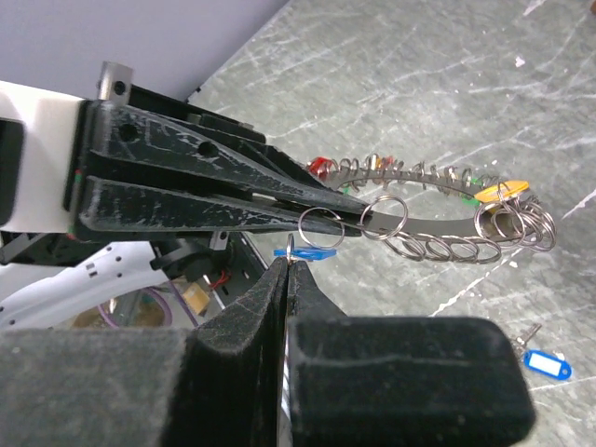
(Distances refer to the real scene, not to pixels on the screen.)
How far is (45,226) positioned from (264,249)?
0.394 meters

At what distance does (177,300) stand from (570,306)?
533 mm

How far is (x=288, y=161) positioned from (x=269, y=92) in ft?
1.345

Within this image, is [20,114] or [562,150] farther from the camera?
[562,150]

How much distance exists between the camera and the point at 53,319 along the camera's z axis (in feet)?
1.292

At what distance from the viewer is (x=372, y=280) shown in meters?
0.489

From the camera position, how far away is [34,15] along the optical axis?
43.6cm

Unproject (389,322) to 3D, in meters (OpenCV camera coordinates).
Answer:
(0.010, 0.012, 0.041)

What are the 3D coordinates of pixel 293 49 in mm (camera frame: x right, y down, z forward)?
(-18, -271, 577)

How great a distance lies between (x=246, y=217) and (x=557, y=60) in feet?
1.603

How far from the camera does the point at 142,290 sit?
1.877 ft

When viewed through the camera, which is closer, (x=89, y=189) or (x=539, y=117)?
(x=89, y=189)

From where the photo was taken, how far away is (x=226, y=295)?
21.39 inches

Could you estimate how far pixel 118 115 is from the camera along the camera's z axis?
14.2 centimetres

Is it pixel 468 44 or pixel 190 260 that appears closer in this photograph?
pixel 190 260

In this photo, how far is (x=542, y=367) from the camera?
1.348ft

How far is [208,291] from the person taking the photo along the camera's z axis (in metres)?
0.559

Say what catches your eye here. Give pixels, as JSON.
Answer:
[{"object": "keyring", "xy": [438, 226]}]
